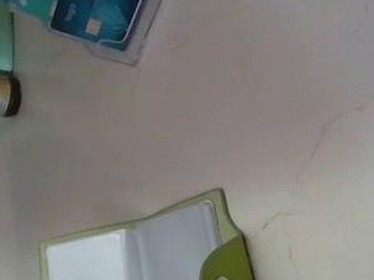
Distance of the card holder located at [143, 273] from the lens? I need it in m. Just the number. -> 0.313
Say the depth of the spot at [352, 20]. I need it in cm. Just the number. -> 21.3
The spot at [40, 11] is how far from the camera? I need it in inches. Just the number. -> 13.3
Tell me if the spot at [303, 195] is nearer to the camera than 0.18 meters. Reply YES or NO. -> NO
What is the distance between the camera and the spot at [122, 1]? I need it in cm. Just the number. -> 33.4
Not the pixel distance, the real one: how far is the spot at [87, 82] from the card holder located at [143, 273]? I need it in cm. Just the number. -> 17.2
